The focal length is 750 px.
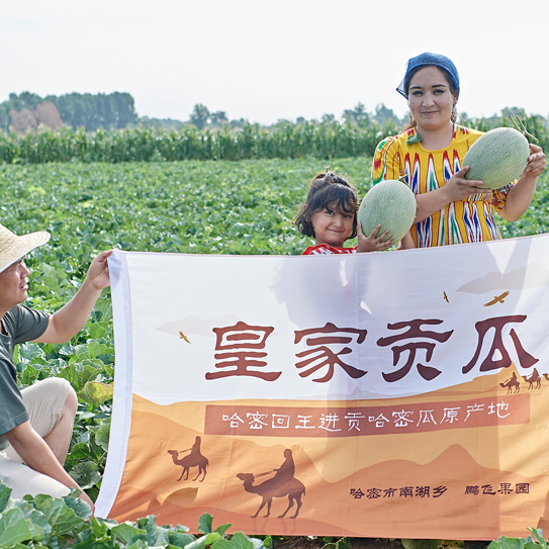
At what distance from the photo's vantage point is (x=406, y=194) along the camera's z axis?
3.03 metres

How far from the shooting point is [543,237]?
3.01 m

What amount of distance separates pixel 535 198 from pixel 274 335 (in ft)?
29.8

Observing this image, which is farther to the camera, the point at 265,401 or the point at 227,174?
the point at 227,174

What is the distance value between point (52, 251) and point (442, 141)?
5589mm

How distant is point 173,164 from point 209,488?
79.2 feet

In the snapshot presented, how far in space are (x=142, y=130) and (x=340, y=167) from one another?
550 inches

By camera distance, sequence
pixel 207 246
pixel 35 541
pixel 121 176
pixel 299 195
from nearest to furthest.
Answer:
pixel 35 541, pixel 207 246, pixel 299 195, pixel 121 176

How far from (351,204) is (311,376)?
2.78 ft

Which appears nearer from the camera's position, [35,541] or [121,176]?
[35,541]

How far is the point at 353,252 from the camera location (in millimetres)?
3231

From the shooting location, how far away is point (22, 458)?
2806 mm

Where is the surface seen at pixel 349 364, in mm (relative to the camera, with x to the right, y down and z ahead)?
(303, 363, 3011)

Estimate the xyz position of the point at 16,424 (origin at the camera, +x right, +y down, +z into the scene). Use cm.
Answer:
(-91, 53, 271)

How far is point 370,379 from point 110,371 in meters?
1.69

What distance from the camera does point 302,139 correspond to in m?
30.5

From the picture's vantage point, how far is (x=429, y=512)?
8.77ft

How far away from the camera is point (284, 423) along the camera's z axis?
2935mm

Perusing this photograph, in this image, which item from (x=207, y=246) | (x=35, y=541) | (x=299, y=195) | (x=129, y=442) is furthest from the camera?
(x=299, y=195)

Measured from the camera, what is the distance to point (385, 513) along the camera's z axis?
8.86 feet

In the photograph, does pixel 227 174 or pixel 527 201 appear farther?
pixel 227 174

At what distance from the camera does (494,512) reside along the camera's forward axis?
264cm

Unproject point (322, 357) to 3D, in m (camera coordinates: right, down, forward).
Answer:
(0.19, 0.34, 3.04)
